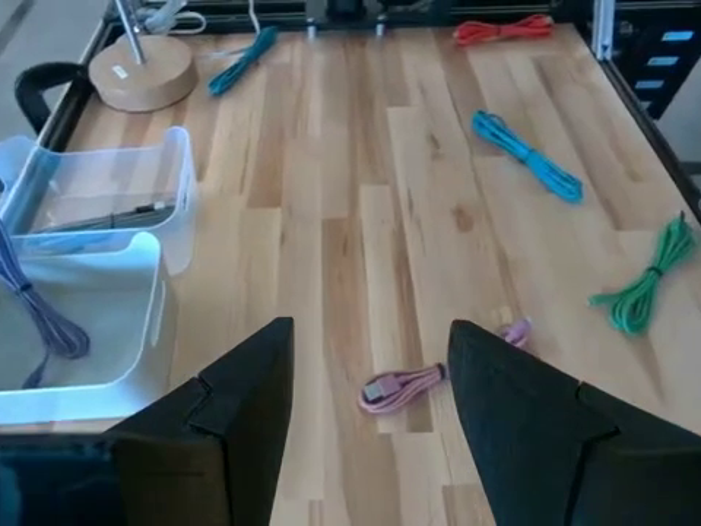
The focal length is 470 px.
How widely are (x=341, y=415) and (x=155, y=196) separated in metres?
0.332

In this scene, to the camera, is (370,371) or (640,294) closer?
(370,371)

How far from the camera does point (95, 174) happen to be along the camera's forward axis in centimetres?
54.8

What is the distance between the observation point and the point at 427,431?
0.387 metres

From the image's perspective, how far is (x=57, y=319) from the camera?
1.329 feet

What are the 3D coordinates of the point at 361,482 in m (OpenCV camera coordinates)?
(0.008, 0.170, 0.363)

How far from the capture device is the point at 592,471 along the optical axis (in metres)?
0.059

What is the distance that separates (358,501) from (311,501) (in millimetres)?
35

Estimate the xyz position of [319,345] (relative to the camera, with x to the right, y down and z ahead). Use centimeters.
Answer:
(-2.9, 7.6, 43.3)

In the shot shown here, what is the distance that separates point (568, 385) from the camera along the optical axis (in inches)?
2.94

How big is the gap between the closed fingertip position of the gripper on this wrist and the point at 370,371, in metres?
0.318

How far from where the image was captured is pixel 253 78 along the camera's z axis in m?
0.686

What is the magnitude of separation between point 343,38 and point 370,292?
1.590 ft

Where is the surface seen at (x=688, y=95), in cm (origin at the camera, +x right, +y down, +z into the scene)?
(153.9, -76.2, 219.7)

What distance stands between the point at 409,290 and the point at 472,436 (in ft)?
1.240

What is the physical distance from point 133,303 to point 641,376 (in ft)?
1.543

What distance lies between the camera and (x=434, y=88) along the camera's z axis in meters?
0.674

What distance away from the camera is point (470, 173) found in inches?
22.44

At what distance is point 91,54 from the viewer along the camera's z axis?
2.262 ft

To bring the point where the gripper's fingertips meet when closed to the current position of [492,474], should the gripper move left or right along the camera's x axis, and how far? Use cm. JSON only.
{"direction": "right", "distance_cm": 1.9}

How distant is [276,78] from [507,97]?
0.328 meters

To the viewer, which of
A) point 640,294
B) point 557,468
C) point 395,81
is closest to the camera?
point 557,468

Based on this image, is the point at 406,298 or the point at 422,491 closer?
the point at 422,491

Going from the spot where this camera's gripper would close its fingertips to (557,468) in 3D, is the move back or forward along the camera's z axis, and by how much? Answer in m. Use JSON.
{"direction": "back", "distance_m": 0.043}

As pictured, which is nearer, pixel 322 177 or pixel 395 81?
pixel 322 177

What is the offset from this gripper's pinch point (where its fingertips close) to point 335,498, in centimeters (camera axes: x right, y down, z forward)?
(-1.8, 15.9, 24.7)

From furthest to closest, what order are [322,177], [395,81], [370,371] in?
[395,81] → [322,177] → [370,371]
